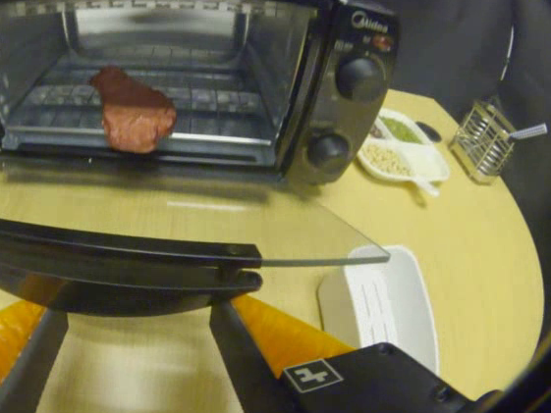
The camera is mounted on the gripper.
<question>Estimate how far from the lens the oven at x=159, y=74 is. Measure in cm. Answer in JSON.</question>
<answer>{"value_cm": 33.6}</answer>
<question>Calculate the distance from the white dish at x=386, y=300 to the oven at x=159, y=74. Measure in cm. Answer in JSON.</question>
<answer>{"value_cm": 36.6}</answer>
<question>what's the real distance the spot at pixel x=210, y=32 to the spot at pixel x=399, y=102
Measure in cm. Answer in JSON.</question>
<answer>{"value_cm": 38.0}</answer>
<question>Who's closer to the camera, the spot at pixel x=399, y=102 or the white dish at x=386, y=300? Answer in JSON.</question>
<answer>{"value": "white dish at x=386, y=300"}</answer>
